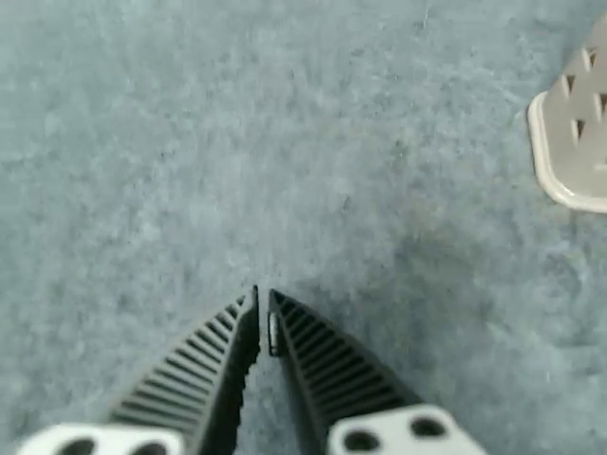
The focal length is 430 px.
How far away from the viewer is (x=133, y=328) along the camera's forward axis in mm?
176

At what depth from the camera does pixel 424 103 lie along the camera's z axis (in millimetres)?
209

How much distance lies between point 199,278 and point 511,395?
0.435ft

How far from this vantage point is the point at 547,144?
0.197 meters

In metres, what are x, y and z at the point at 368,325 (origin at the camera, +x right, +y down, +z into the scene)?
(0.029, 0.042, 0.175)

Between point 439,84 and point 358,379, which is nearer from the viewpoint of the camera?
point 358,379

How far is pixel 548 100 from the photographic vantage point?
200mm

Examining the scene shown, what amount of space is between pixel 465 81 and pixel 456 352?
12.9 centimetres

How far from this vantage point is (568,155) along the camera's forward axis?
18.5 cm

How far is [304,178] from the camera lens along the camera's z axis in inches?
7.74

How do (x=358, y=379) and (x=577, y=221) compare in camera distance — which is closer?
(x=358, y=379)

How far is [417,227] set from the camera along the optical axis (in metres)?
0.188

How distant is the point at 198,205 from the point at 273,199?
3.4cm

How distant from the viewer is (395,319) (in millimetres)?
176

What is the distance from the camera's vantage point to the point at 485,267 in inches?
7.19

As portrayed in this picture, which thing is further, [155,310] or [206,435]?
[155,310]

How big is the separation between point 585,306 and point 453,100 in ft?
0.354

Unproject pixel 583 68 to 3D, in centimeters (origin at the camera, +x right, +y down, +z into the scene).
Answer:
(12.0, -6.4, 17.9)

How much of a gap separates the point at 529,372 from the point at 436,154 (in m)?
0.099

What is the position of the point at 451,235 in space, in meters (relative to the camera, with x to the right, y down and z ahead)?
(0.067, 0.005, 0.187)

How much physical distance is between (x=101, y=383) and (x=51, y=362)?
0.072 ft
